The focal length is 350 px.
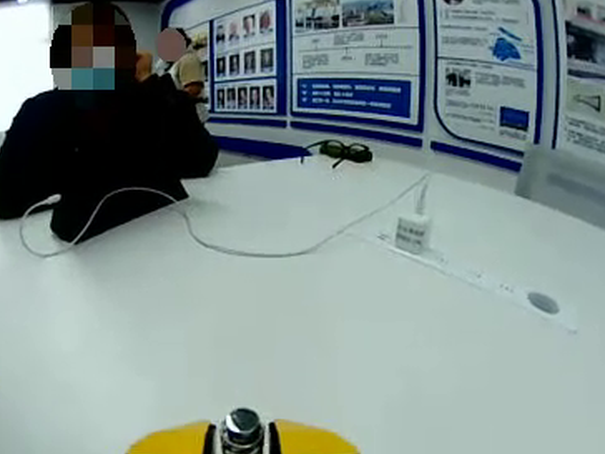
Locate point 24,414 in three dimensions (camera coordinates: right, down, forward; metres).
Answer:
(-0.156, 0.107, 0.131)

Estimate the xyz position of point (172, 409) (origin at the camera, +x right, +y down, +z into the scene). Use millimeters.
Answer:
(-69, 100, 163)

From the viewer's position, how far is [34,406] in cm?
13.9

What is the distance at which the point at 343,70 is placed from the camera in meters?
2.37

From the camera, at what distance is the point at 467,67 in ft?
5.74

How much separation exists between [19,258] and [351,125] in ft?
7.88

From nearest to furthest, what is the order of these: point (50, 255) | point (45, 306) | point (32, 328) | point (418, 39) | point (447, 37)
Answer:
1. point (32, 328)
2. point (45, 306)
3. point (50, 255)
4. point (447, 37)
5. point (418, 39)

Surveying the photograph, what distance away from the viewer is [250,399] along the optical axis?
7.03 inches

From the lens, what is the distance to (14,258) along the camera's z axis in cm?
31.1

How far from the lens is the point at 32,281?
0.27 meters

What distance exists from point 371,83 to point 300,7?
0.93 m

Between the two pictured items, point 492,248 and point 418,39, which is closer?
point 492,248

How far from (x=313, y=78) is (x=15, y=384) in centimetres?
275.1

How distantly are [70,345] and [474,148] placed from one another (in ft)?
7.05

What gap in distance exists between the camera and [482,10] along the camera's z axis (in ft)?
5.09

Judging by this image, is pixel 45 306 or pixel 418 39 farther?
pixel 418 39

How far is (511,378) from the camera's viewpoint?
0.20 meters

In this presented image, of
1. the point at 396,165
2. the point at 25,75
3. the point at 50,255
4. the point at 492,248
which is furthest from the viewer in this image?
the point at 25,75

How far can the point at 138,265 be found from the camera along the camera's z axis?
32.3 centimetres

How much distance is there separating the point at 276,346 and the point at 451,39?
217.6 cm

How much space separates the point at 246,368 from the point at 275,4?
312.4cm

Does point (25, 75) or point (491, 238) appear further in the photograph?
point (25, 75)

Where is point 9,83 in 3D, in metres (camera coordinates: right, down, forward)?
(-3.365, -1.860, 2.820)
